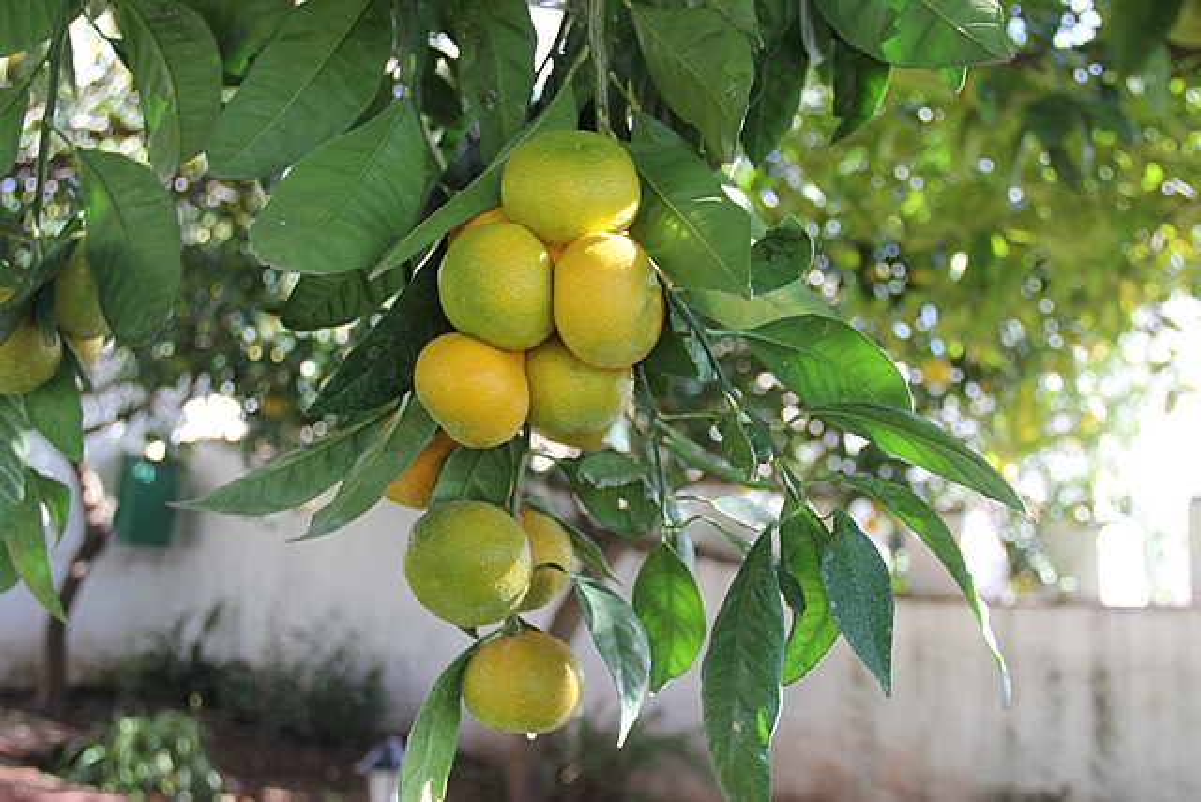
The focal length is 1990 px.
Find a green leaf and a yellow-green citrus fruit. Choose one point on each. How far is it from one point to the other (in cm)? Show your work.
Green leaf: pixel (941, 551), depth ≈ 88.8 cm
Yellow-green citrus fruit: pixel (571, 186), depth ≈ 86.1 cm
Gap across the image ≈ 22.9 cm
Depth gap = 88.8 - 86.1 = 2.7 cm
Distance = sqrt(gap across the image^2 + depth gap^2) = sqrt(22.9^2 + 2.7^2) = 23.1 cm
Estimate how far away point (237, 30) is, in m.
1.120
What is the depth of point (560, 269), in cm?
85.9
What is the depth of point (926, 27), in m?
0.977
